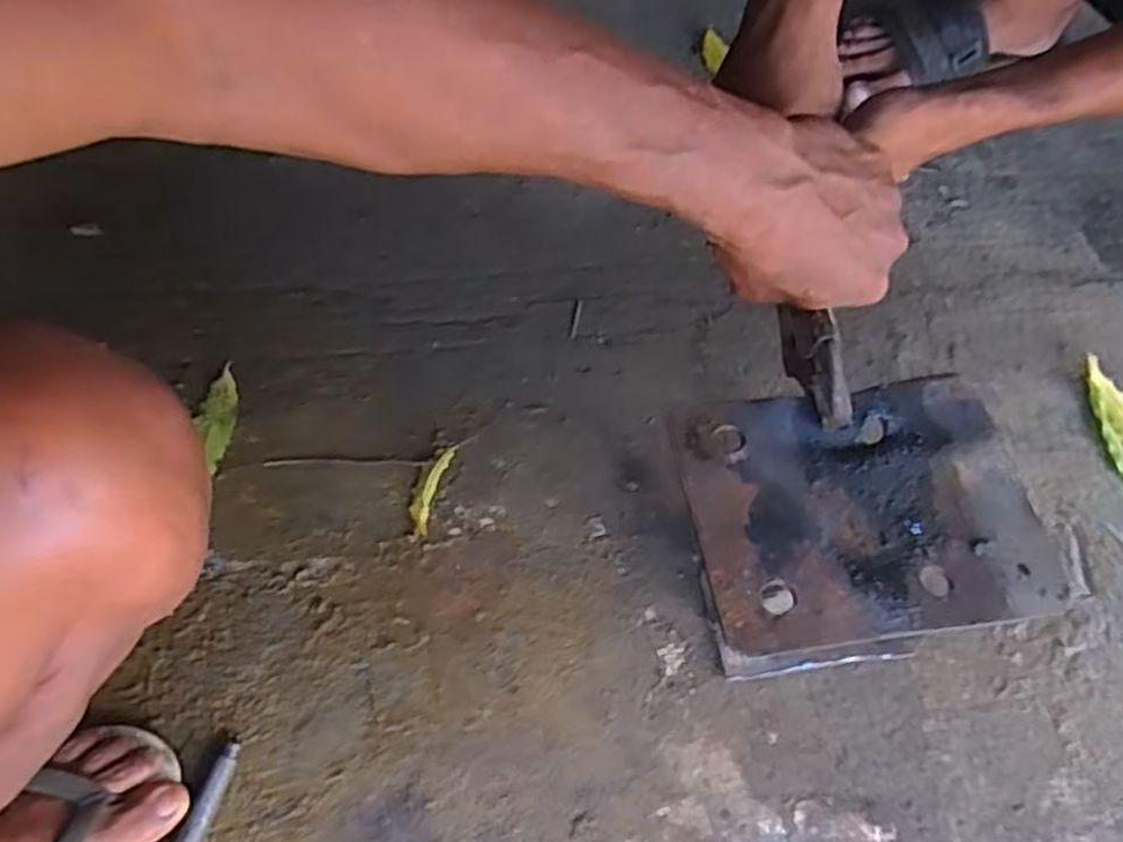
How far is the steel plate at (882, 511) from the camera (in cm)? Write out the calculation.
Endpoints: (709, 618), (1074, 537)
Real size ≈ 17.9 cm
Apparent size = sqrt((1074 - 709)^2 + (618 - 537)^2) = 374 px
Focal length ≈ 810 px
Distance from the camera = focal length * real size / apparent size = 810 * 17.9 / 374 = 38.8 cm
